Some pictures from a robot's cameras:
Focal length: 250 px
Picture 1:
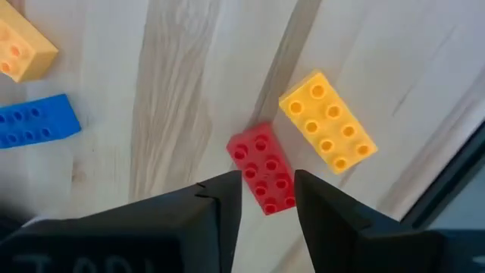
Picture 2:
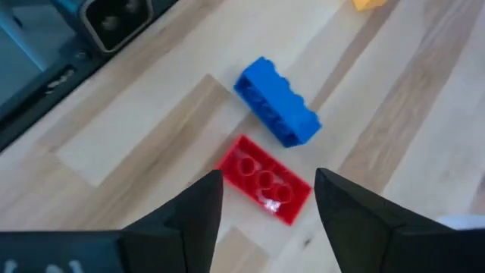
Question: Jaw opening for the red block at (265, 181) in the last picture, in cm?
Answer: 3.0 cm

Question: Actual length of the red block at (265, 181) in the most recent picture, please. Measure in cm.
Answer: About 6.4 cm.

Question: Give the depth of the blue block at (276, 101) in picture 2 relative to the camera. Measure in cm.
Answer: Depth: 16.4 cm.

